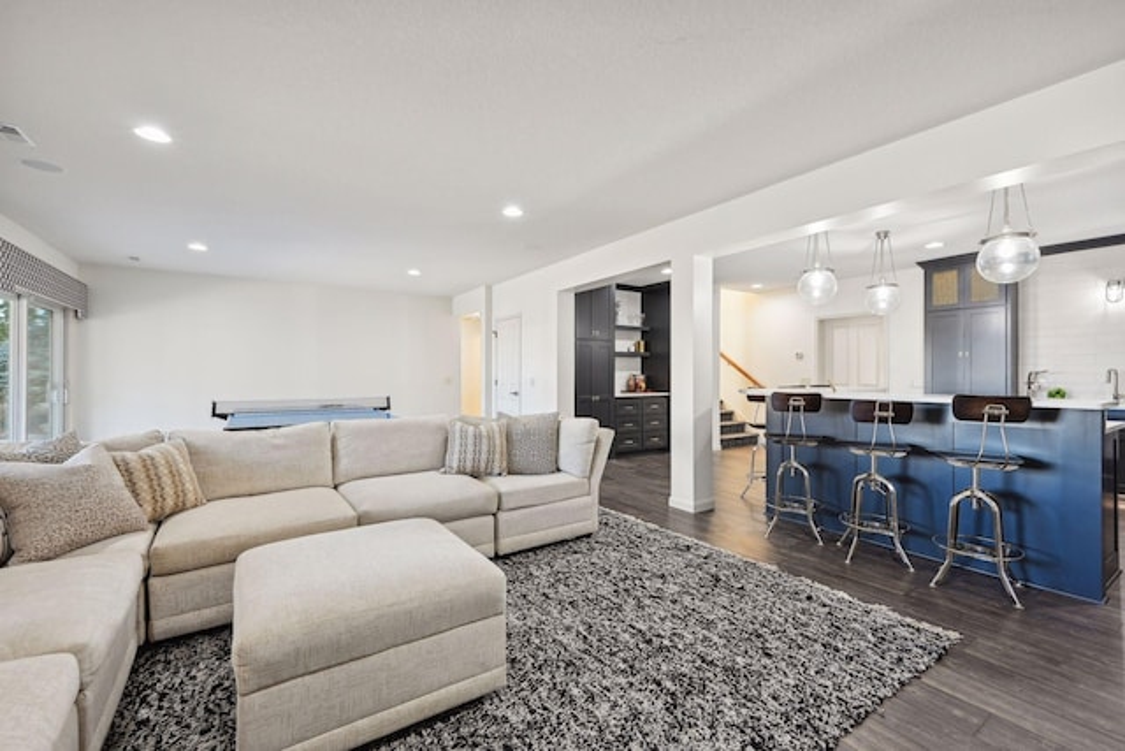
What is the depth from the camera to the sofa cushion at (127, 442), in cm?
253.1
